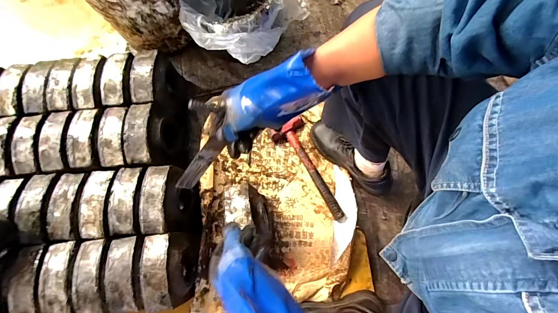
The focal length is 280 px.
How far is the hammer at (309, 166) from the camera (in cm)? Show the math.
Edge pixels: (294, 117), (340, 222)
Physical span across the line of sight: about 32.8 cm
Apparent span = sqrt((340 - 294)^2 + (222 - 117)^2) = 115 px
Depth = focal length * physical span / apparent span = 280 * 32.8 / 115 = 79.9 cm
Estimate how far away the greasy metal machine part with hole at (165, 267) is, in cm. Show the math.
Edge pixels: (169, 233), (169, 309)
Physical span across the line of sight: about 17.5 cm
Apparent span = 309 - 233 = 76 px
Depth = focal length * physical span / apparent span = 280 * 17.5 / 76 = 64.5 cm
